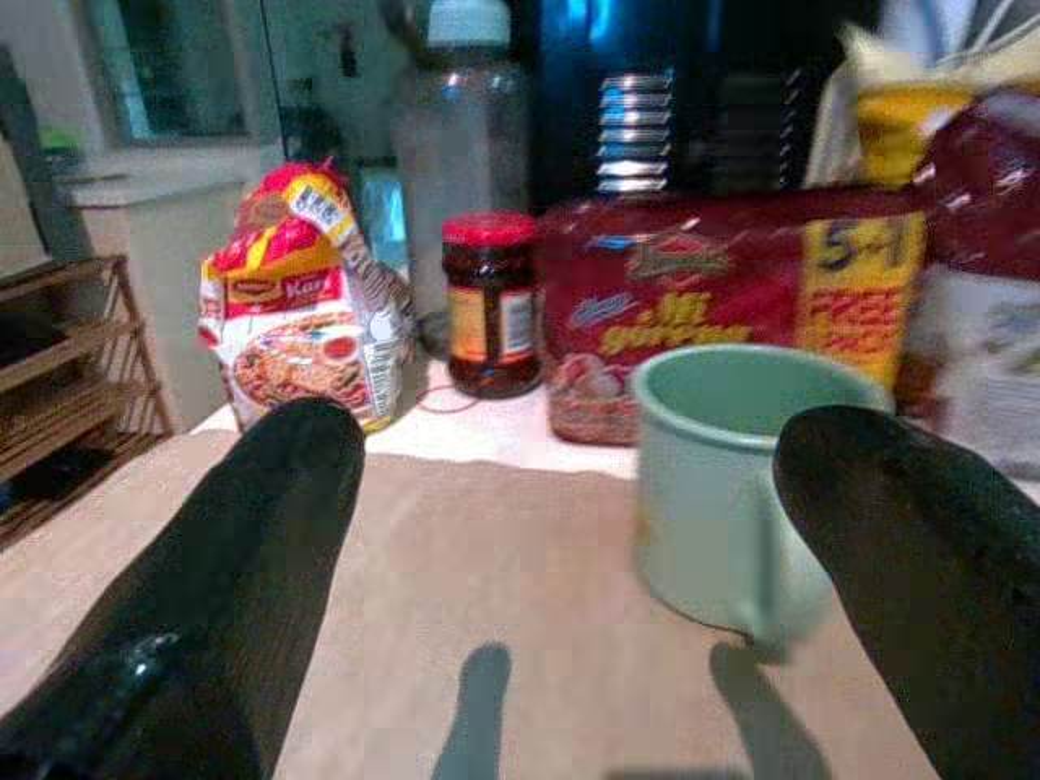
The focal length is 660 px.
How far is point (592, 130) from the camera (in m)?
0.48
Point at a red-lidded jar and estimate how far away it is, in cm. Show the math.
Location: (489, 264)
Endpoints: (488, 213), (494, 396)
Apparent span = √((494 - 488)² + (396 - 213)²) = 183 px
Actual span ≈ 11.1 cm
Depth = focal length · actual span / apparent span = 660 · 11.1 / 183 = 40.0 cm
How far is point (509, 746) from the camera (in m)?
0.19
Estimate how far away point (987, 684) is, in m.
0.06
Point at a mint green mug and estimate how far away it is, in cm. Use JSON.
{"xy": [720, 551], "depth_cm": 21.7}
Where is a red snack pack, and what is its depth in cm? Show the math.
Location: (810, 268)
Endpoints: (543, 326), (905, 308)
Apparent span = √((905 - 543)² + (326 - 308)²) = 362 px
Actual span ≈ 16.8 cm
Depth = focal length · actual span / apparent span = 660 · 16.8 / 362 = 30.6 cm
